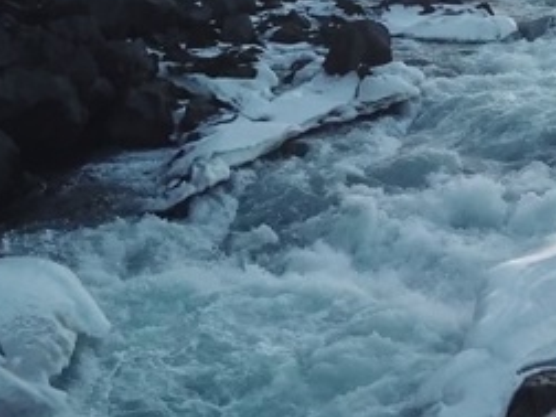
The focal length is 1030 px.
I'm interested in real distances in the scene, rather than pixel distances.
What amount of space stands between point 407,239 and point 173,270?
2153 millimetres

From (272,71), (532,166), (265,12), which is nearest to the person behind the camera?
(532,166)

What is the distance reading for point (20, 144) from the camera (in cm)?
1318

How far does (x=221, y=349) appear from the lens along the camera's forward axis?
7.93 metres

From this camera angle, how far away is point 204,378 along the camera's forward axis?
7562mm

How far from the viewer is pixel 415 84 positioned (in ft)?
49.6

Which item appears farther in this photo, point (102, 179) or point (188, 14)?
point (188, 14)

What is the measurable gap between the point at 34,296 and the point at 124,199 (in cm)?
367

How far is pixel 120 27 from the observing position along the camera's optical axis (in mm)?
17659

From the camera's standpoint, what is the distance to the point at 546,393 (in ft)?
19.2

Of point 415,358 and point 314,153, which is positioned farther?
point 314,153

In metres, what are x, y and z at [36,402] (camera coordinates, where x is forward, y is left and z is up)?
(7.06, 1.55, -1.27)

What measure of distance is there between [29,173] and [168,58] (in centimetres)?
461

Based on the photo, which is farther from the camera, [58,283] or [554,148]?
[554,148]

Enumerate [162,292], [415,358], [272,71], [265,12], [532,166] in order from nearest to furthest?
1. [415,358]
2. [162,292]
3. [532,166]
4. [272,71]
5. [265,12]

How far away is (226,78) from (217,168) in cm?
369

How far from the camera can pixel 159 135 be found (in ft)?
44.8

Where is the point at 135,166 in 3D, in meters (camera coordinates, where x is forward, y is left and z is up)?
(12.88, 1.68, 0.50)

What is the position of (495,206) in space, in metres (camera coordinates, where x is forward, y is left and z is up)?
(10.34, -2.20, 0.02)

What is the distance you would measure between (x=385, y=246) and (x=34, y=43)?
664 centimetres

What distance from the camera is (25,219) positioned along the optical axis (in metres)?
11.4

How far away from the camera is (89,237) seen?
10684mm

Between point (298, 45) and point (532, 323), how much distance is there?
1145 cm
